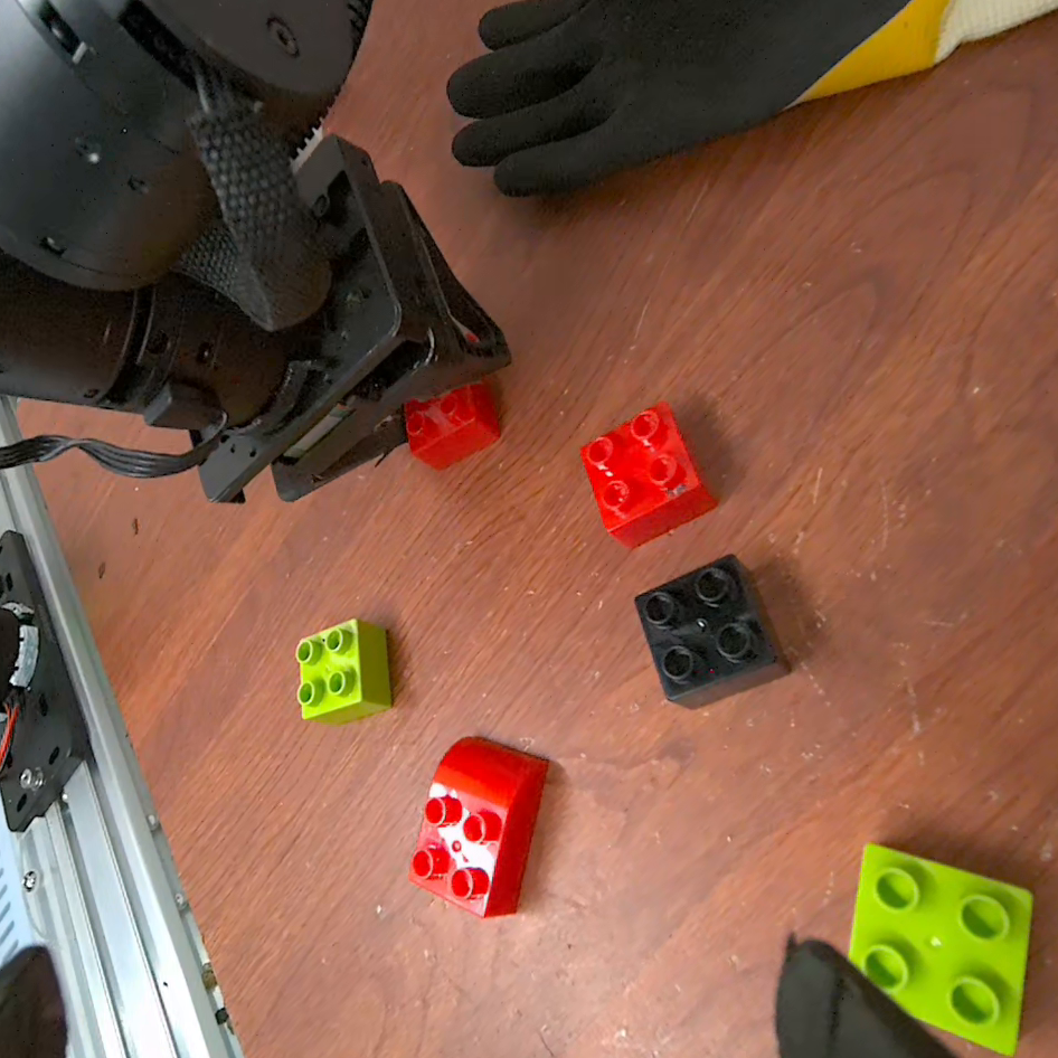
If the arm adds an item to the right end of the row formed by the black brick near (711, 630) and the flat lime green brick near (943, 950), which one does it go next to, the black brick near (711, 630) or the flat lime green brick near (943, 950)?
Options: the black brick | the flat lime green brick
the flat lime green brick

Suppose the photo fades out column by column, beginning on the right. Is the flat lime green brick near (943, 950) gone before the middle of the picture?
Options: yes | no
yes

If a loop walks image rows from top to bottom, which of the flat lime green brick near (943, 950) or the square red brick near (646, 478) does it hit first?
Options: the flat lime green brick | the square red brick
the square red brick

